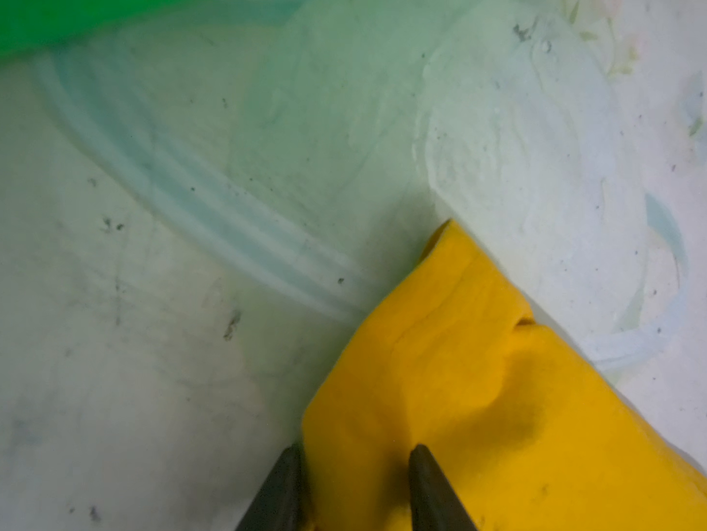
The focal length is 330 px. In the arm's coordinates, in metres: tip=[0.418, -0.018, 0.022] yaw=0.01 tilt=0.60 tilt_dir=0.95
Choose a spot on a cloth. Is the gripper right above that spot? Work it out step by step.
Cloth: at (586, 503)
Where the gripper would land: (353, 470)
Offset right in the picture ≈ 0.108 m
Offset up in the picture ≈ -0.037 m
Picture right, in the arm's axes = (cos(yaw), sin(yaw)) = (cos(0.01), sin(0.01)) = (1.000, 0.010)
Picture up, in the arm's axes = (-sin(yaw), cos(yaw)) = (-0.010, 1.000)
Move = offset right · picture right + offset up · picture up = 0.108 · (1.000, 0.010) + (-0.037) · (-0.010, 1.000) = (0.108, -0.036) m
New position = tip + move = (0.418, -0.018) + (0.108, -0.036) = (0.526, -0.054) m
Length of the move = √(0.108² + (-0.036)²) = 0.114 m
Lined up (within 0.02 m)? 0.114 ≥ 0.02, so no
